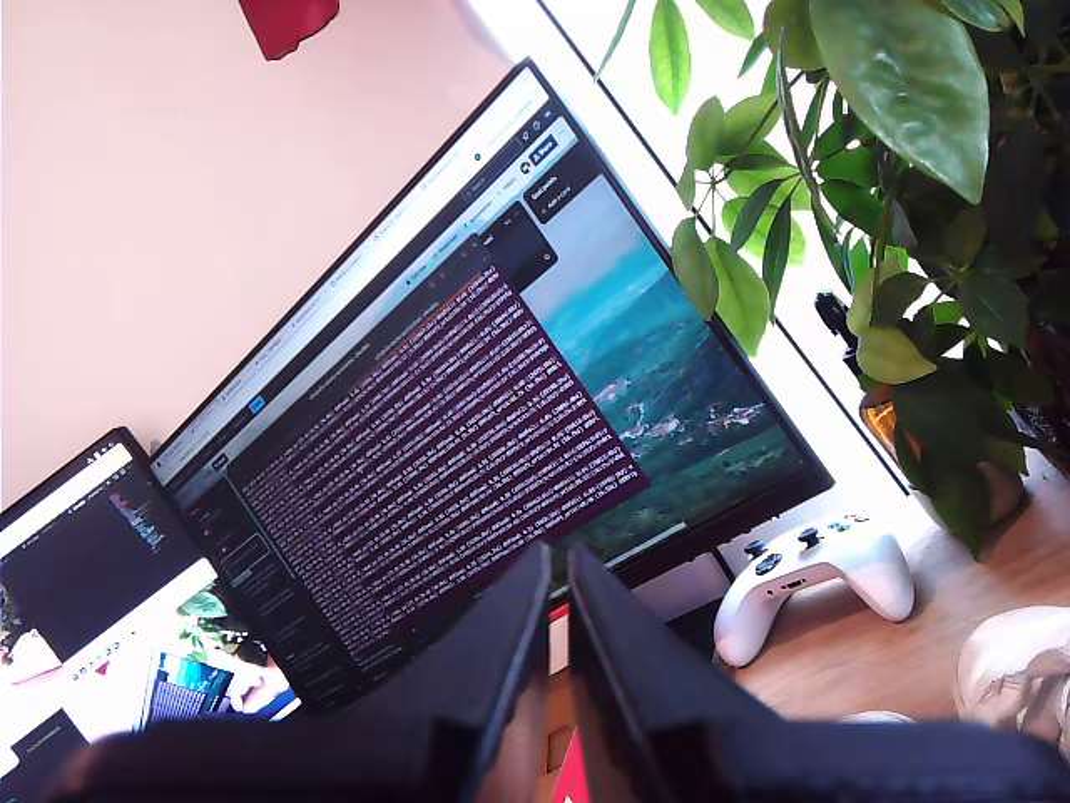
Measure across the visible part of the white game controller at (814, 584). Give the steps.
Real size ~ 14.4 cm
Edges: (718, 612), (904, 559)
Size in pixels = sqrt((904 - 718)**2 + (612 - 559)**2) = 193 px
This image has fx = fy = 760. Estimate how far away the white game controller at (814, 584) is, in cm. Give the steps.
Distance = focal length * real size / size in pixels = 760 * 14.4 / 193 = 56.7 cm
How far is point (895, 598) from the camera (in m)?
0.495
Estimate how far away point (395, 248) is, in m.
0.559
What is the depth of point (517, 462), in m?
0.558
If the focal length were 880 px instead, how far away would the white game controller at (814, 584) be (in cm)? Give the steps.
Distance = focal length * real size / size in pixels = 880 * 14.4 / 193 = 65.7 cm
